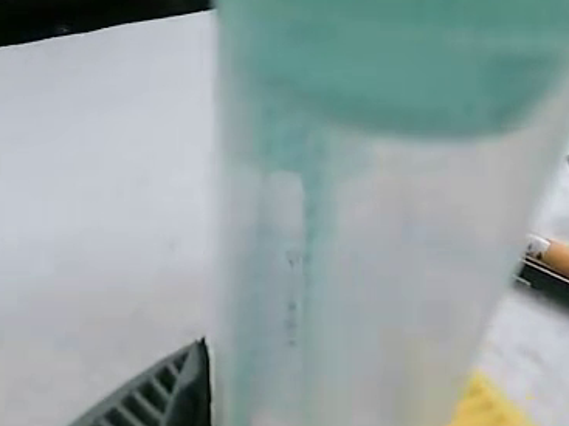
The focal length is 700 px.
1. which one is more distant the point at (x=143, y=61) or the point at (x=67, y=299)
point at (x=143, y=61)
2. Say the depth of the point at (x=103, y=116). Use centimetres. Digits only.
39.0
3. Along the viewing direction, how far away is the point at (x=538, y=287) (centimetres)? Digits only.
29.5
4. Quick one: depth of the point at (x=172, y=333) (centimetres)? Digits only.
28.0
